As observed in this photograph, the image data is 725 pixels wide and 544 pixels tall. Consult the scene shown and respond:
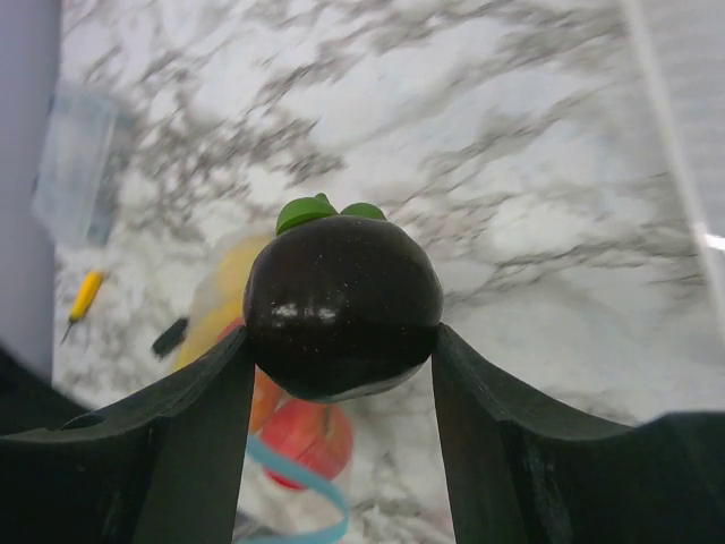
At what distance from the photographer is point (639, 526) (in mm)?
41

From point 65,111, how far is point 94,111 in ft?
0.230

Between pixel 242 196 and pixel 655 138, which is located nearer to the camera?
pixel 655 138

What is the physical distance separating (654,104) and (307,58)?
0.974 feet

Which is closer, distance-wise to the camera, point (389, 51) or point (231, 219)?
point (389, 51)

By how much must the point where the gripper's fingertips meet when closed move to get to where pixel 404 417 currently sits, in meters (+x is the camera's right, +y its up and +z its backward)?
(0.040, -0.103, -0.231)

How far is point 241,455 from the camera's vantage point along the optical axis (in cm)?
11.4

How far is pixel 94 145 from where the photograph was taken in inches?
22.45

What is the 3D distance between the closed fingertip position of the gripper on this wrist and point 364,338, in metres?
0.024

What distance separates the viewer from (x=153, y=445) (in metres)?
0.067

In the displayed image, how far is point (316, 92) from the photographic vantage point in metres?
0.420

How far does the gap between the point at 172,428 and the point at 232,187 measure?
44.0 cm

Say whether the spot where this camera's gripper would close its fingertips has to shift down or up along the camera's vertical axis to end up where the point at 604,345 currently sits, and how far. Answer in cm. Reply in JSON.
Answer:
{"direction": "down", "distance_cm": 2.8}

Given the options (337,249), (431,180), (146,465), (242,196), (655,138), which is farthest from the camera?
(242,196)

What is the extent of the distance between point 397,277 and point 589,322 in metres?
0.227

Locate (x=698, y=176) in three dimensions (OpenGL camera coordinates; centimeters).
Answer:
(20.3, 6.0, -26.8)

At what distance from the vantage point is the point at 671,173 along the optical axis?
275 millimetres

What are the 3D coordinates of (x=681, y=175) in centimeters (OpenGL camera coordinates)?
(19.6, 6.2, -27.3)

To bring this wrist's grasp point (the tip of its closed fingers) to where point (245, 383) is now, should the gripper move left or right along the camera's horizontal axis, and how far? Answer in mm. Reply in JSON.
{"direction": "left", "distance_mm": 26}

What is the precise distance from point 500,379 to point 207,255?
1.525 ft

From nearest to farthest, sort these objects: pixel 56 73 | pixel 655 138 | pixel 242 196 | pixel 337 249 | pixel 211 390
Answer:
pixel 211 390, pixel 337 249, pixel 655 138, pixel 242 196, pixel 56 73

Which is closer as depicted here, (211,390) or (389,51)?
(211,390)

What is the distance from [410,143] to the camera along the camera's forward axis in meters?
0.369

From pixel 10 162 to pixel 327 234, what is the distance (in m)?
0.780

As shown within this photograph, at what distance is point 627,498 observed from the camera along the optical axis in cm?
4.3

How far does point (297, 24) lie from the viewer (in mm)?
430

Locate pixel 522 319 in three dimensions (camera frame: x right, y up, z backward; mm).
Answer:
(115, -33, -326)
